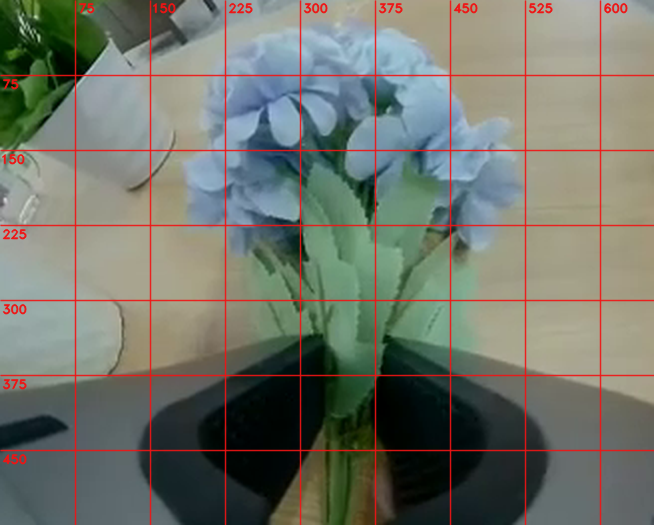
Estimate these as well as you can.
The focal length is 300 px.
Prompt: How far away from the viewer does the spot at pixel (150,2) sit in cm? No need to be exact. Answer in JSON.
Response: {"value_cm": 125}

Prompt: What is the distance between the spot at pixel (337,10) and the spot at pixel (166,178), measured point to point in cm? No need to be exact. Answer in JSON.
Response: {"value_cm": 22}

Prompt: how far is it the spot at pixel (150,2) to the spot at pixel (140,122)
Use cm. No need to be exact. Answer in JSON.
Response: {"value_cm": 197}

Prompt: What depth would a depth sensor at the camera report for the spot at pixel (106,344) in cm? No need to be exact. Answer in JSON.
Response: {"value_cm": 18}

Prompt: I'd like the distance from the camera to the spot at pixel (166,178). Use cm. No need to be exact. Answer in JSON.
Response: {"value_cm": 23}

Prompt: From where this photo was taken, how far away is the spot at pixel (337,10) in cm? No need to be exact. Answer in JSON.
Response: {"value_cm": 23}

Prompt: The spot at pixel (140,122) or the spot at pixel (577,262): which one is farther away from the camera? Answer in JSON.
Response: {"value": "spot at pixel (140,122)"}

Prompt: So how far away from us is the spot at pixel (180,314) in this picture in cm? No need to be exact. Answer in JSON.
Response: {"value_cm": 18}

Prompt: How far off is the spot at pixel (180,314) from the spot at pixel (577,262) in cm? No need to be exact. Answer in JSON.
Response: {"value_cm": 21}

